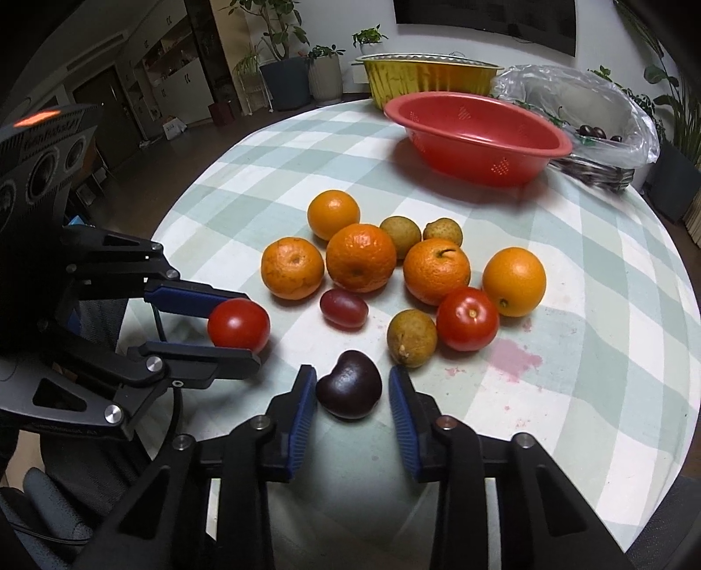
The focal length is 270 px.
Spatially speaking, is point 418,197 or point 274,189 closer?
point 418,197

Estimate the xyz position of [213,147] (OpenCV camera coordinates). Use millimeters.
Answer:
(-1164, -1328, 1774)

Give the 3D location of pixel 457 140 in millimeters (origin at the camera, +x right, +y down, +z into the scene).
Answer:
(77, -119, 156)

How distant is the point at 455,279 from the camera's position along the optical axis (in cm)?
12.8

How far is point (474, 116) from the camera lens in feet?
0.82

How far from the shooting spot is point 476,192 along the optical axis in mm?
204

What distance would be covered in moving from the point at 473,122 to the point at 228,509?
394 millimetres

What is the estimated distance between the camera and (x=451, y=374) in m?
0.12

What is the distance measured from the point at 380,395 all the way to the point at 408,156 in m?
0.24

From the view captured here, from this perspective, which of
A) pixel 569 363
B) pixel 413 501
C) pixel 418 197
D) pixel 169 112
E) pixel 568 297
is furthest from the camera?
pixel 169 112

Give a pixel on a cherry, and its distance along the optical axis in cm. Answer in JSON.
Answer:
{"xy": [349, 391], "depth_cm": 10.8}

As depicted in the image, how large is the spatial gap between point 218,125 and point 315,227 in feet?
10.58

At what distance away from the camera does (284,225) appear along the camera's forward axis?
206 millimetres

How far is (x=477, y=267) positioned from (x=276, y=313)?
13.0 centimetres

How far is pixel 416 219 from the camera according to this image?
19.0 cm

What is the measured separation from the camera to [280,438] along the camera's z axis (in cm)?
7.3

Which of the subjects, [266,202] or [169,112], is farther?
[169,112]

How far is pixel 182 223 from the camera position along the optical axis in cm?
24.1
